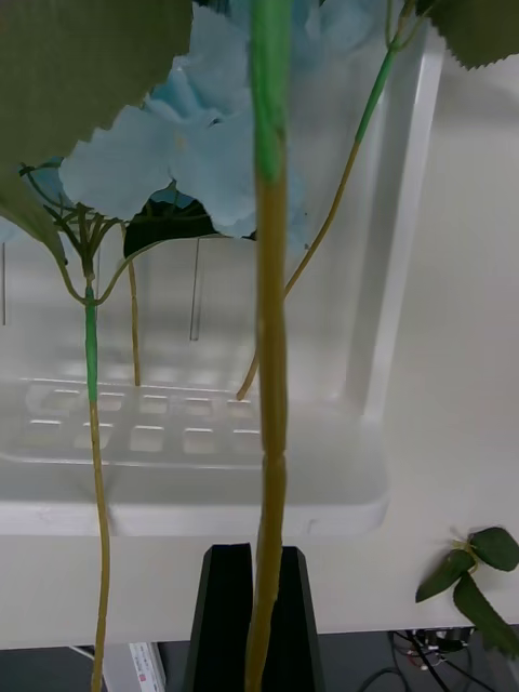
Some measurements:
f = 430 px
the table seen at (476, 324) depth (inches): 11.9
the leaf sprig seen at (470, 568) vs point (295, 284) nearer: point (295, 284)
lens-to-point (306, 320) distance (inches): 10.8
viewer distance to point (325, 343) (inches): 10.9
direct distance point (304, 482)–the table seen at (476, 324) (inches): 7.6
